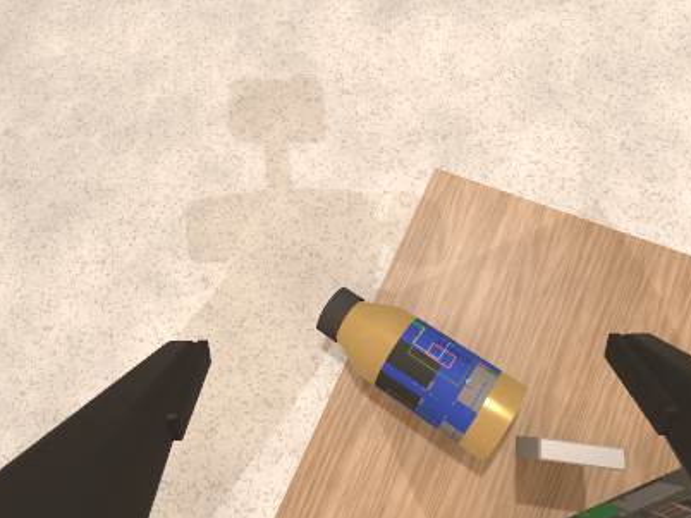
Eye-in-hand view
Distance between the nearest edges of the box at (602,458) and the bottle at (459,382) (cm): 1.0 cm
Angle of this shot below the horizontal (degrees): 70°
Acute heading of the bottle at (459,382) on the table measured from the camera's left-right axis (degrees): 35°
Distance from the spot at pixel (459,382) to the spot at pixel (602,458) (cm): 7.1 cm
